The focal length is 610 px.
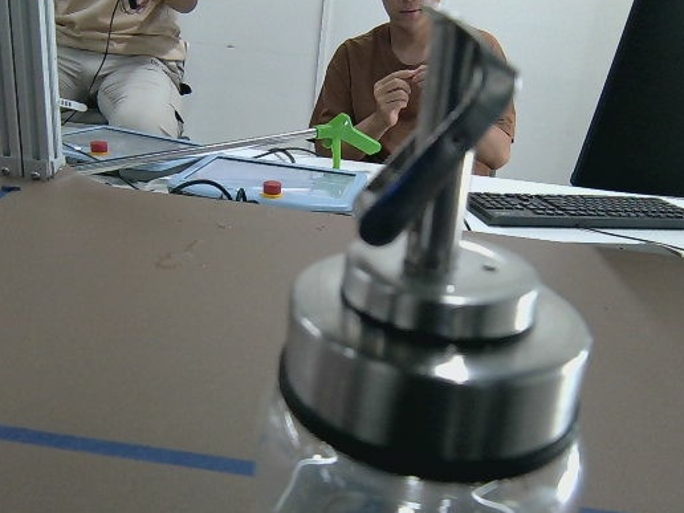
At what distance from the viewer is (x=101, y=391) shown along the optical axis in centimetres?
33.8

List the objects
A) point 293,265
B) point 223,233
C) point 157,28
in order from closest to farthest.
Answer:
1. point 293,265
2. point 223,233
3. point 157,28

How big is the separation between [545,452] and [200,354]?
0.317m

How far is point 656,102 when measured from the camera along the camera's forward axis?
708 mm

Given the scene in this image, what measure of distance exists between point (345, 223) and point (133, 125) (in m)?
0.927

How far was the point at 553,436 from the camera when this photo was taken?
3.69 inches

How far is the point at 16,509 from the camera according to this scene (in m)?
0.258

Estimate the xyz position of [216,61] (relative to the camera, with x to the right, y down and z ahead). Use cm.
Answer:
(-50.1, -77.9, 244.5)

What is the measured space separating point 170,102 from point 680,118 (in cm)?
116.0

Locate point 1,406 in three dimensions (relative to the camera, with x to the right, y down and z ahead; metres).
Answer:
(-0.179, 0.079, 0.318)

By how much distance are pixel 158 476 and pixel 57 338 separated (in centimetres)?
14.4

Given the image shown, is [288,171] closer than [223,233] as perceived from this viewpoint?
No

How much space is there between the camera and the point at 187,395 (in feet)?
1.130

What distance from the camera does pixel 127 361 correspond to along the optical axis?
368mm

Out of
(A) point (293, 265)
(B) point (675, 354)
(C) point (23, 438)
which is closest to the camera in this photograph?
(C) point (23, 438)

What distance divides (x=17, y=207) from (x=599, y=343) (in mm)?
527

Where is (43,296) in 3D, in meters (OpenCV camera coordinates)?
(-0.212, 0.028, 0.430)

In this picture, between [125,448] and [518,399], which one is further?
[125,448]

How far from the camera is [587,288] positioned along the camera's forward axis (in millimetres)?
550

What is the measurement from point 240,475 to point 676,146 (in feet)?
2.208

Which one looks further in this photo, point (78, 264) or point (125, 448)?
point (78, 264)

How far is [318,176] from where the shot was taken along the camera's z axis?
107.1 centimetres

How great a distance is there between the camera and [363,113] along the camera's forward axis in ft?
5.189
